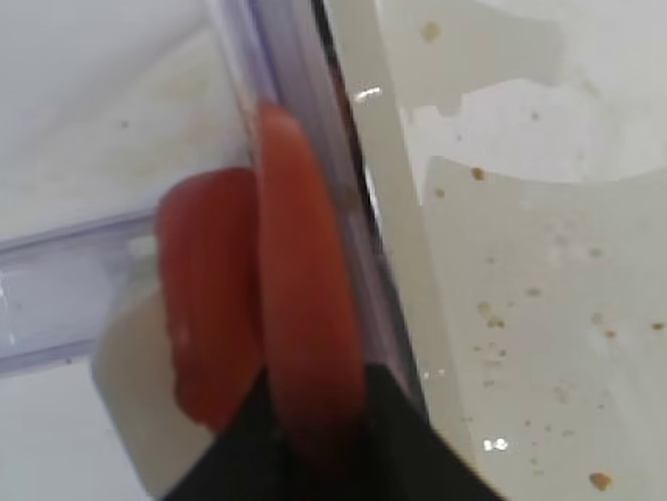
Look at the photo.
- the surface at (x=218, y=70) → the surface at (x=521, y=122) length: 65 millimetres
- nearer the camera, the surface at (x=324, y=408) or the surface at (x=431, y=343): the surface at (x=324, y=408)
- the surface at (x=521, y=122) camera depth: 161 millimetres
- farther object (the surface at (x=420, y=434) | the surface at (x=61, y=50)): the surface at (x=61, y=50)
